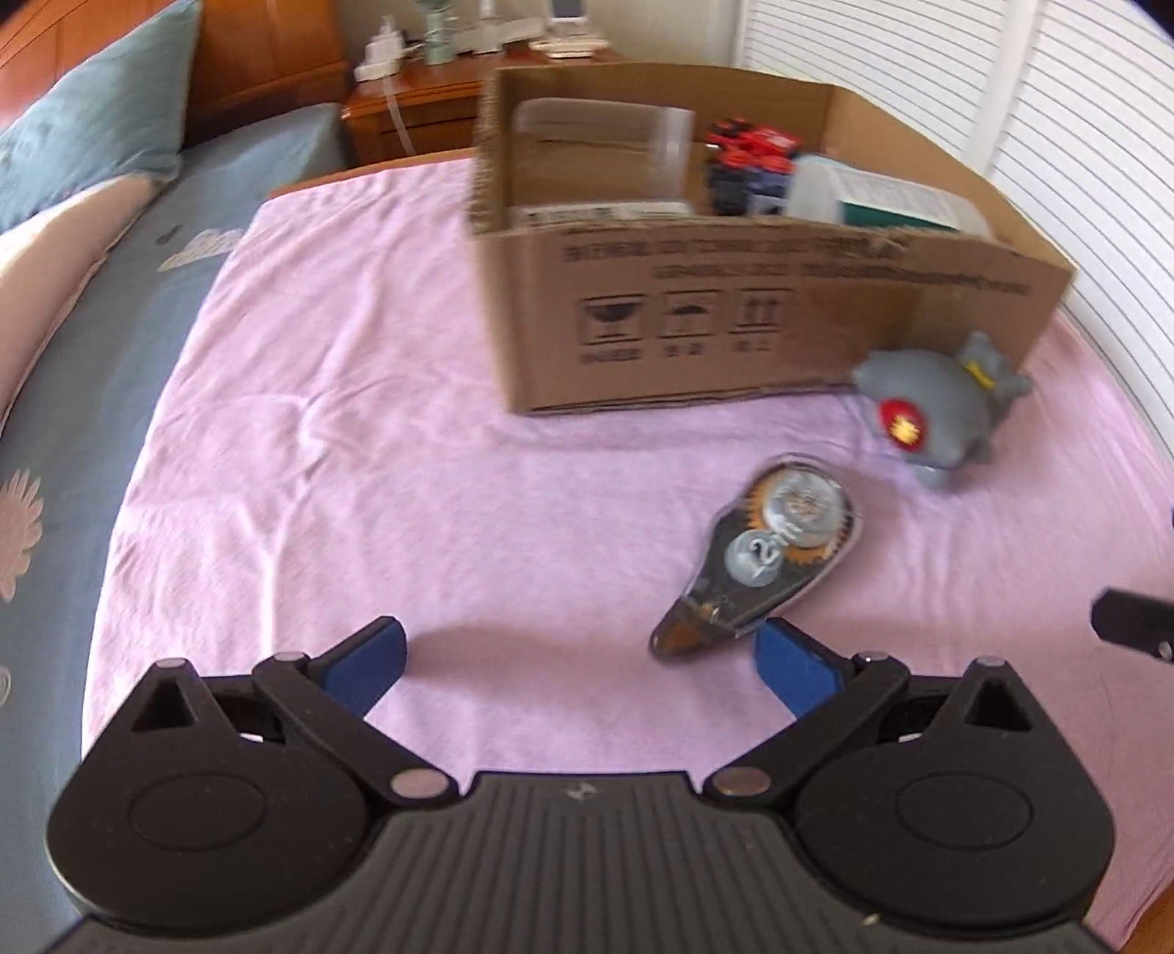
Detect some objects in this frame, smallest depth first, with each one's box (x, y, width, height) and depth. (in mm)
1. black correction tape dispenser: [47, 618, 1066, 336]; 48 mm
2. gray plush toy: [853, 332, 179, 157]; 151 mm
3. black correction tape dispenser: [649, 455, 212, 204]; 159 mm
4. brown cardboard box: [470, 63, 603, 349]; 161 mm
5. clear plastic container: [787, 155, 205, 84]; 164 mm
6. red toy: [706, 118, 94, 97]; 226 mm
7. clear plastic container: [511, 98, 182, 107]; 248 mm
8. wooden nightstand: [343, 43, 278, 122]; 663 mm
9. white power adapter: [354, 15, 50, 67]; 687 mm

